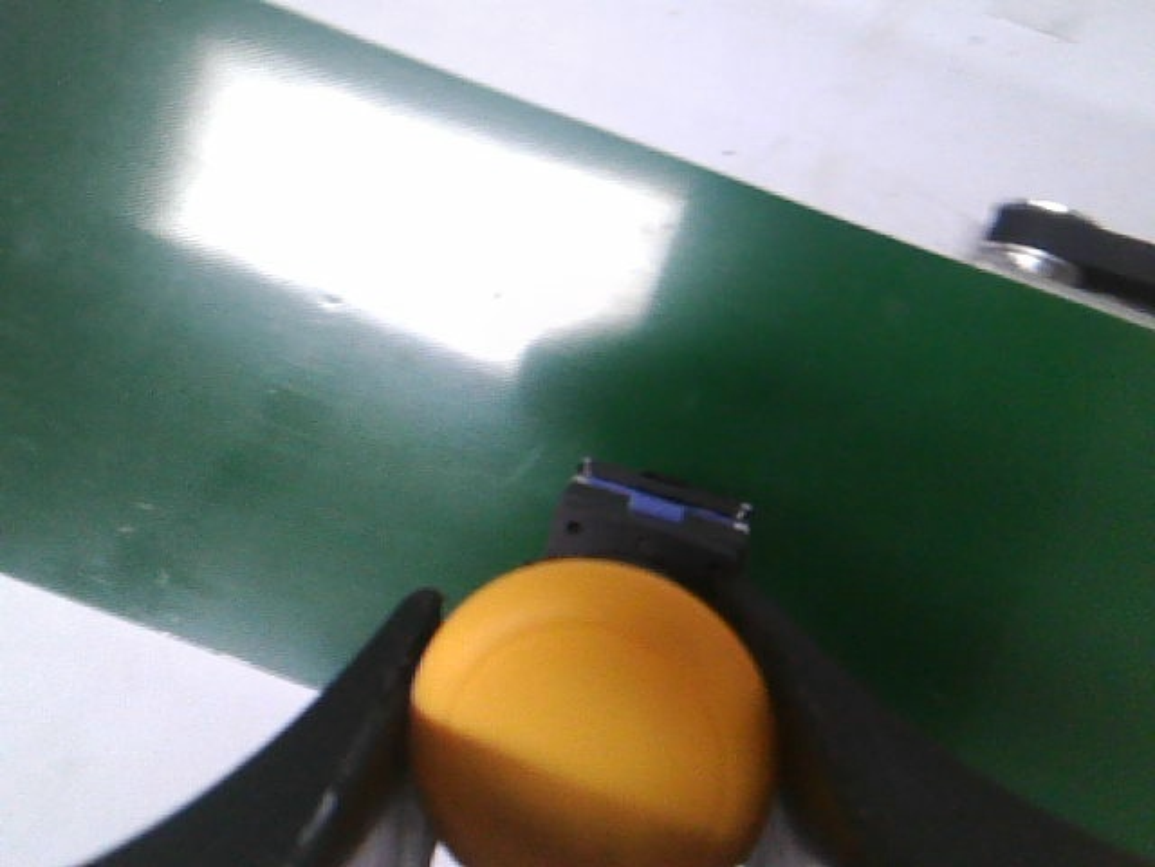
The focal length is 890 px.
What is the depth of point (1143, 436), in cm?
20.8
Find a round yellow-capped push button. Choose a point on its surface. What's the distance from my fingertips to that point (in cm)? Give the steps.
Where the fingertips would meet: pixel (594, 656), depth ≈ 11.7 cm
Round yellow-capped push button: pixel (591, 710), depth ≈ 8.7 cm
Ahead = object depth - fingertip depth = 8.7 - 11.7 = -3.0 cm
Right of the fingertips ≈ -0.1 cm
Down from the fingertips ≈ -0.3 cm
Distance = √(ahead² + right² + down²) = √((-3.0)² + (-0.1)² + (-0.3)²) = 3.0 cm
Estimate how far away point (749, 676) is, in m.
0.093
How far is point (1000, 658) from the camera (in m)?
0.212
